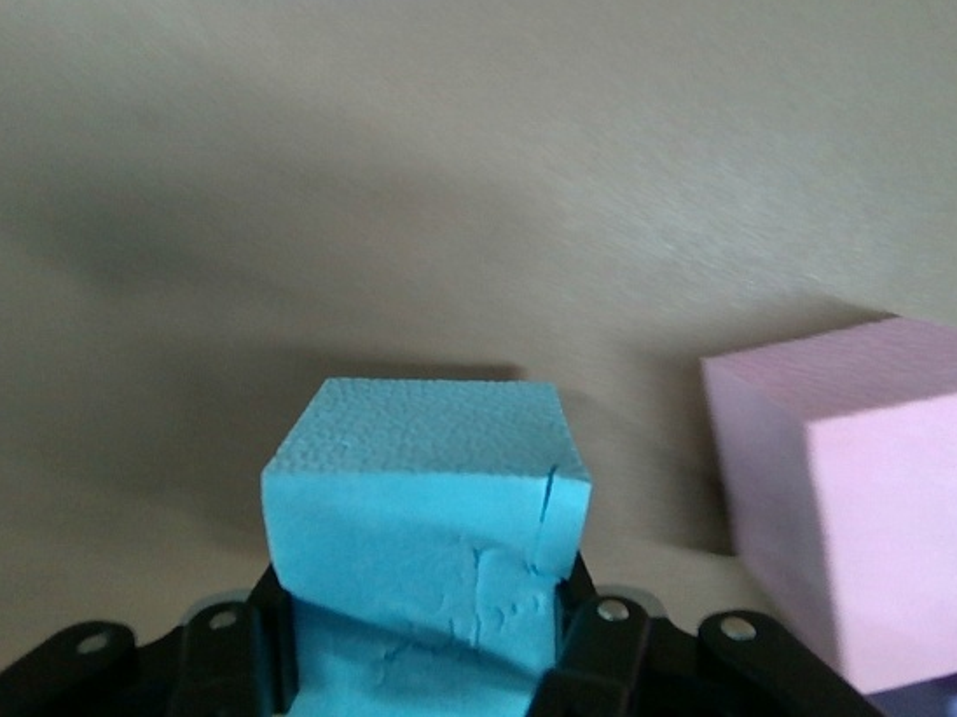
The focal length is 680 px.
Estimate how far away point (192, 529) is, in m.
0.197
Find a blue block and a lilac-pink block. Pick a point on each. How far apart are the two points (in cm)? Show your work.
Blue block: pixel (425, 499), depth ≈ 12.1 cm
Lilac-pink block: pixel (875, 442), depth ≈ 13.7 cm
Difference across the image ≈ 9.1 cm
Depth difference = 13.7 - 12.1 = 1.6 cm
Total distance = √(difference across the image² + depth difference²) = √(9.1² + 1.6²) = 9.2 cm
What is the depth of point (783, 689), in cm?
9.3
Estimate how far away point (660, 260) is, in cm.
18.9
